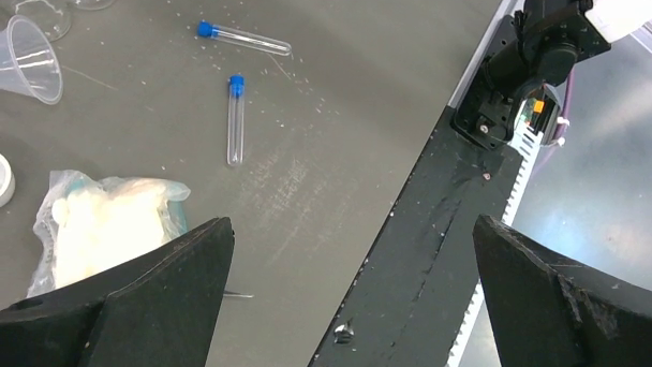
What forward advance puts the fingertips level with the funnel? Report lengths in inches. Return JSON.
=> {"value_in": 6.7}
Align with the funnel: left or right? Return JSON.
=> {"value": "left"}
